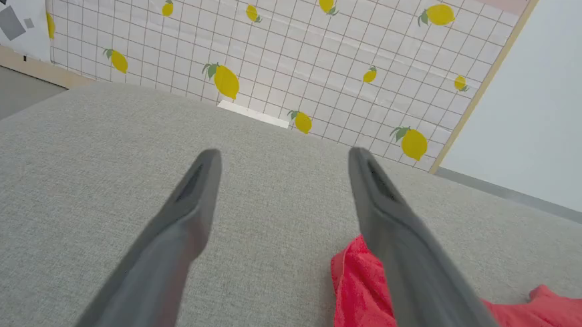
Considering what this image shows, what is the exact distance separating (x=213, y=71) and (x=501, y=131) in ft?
3.080

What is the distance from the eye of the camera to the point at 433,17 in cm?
80.3

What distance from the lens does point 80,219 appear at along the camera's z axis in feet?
0.796

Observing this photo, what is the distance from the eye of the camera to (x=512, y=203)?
49.1cm

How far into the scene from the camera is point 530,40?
3.051 feet

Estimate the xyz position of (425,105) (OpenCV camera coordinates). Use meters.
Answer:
(0.371, -0.165, 0.919)

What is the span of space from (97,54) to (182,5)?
330 millimetres

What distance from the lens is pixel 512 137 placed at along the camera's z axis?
3.591ft

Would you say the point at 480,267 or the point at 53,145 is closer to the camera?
the point at 53,145

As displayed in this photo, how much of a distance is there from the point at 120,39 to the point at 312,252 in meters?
0.923

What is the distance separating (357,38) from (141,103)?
62.0 centimetres

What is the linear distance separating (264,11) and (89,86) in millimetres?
544

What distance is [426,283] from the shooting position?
7.3 centimetres

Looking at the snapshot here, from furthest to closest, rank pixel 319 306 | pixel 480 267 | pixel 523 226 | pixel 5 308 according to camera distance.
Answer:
1. pixel 523 226
2. pixel 480 267
3. pixel 319 306
4. pixel 5 308

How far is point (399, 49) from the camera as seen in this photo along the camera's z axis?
84.8 cm

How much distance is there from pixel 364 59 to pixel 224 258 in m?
0.755

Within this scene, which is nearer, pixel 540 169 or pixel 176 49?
pixel 176 49

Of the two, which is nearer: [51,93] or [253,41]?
[253,41]

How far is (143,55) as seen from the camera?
925 millimetres

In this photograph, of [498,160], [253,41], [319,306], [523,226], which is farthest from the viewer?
[498,160]

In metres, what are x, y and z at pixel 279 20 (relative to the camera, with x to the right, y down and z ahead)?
(-0.031, -0.381, 0.837)

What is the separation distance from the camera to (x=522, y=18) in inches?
31.02

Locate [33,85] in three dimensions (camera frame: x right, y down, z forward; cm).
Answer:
(-84.5, -25.5, 98.4)
